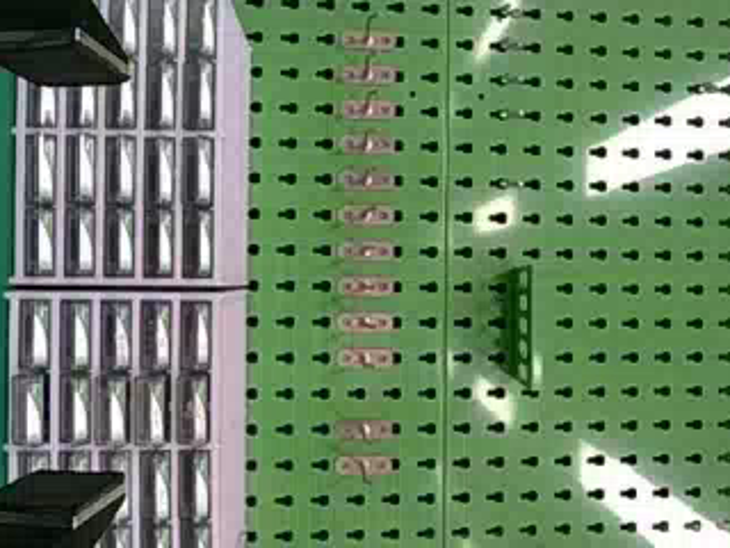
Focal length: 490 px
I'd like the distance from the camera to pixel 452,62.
Around 704 mm.

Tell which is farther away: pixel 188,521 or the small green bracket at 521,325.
The small green bracket at 521,325.

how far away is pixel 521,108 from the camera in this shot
Around 706 mm.

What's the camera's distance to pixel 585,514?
Around 698 mm.

